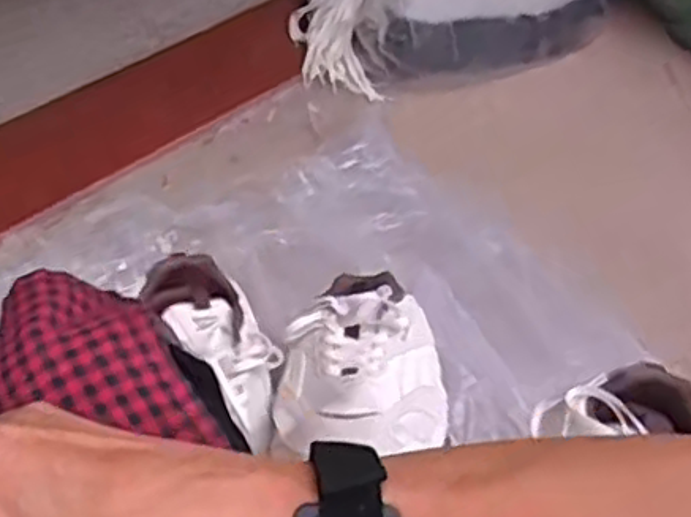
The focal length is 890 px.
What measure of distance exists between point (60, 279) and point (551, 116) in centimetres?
92.6

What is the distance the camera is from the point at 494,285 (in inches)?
38.93

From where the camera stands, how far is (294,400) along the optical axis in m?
0.783

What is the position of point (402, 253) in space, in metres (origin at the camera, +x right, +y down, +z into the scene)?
(0.062, -0.005, 0.988)

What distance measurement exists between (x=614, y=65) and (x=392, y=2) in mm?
352

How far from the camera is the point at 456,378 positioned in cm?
87.1

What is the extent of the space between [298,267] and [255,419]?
267mm

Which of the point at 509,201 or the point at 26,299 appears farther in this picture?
the point at 509,201

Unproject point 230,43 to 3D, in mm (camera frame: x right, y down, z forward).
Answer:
(-172, -318, 1325)

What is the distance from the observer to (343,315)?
2.644 feet

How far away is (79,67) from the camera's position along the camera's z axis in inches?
49.61

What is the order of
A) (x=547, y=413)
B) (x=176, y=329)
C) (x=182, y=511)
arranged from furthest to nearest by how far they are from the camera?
(x=176, y=329) → (x=547, y=413) → (x=182, y=511)

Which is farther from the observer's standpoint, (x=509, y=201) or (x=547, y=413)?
(x=509, y=201)

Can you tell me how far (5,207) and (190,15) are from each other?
478 mm

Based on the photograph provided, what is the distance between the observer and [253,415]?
783mm

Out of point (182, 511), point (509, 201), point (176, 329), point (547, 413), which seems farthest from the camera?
point (509, 201)

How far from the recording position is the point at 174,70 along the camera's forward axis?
1.291m

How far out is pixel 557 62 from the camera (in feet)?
4.202

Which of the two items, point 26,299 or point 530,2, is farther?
point 530,2

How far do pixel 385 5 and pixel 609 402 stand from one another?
689 millimetres

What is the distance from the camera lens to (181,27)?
1.421 m

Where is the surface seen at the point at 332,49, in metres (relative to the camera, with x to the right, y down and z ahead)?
(-0.019, -0.296, 1.279)

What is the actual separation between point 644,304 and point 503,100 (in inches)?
13.79
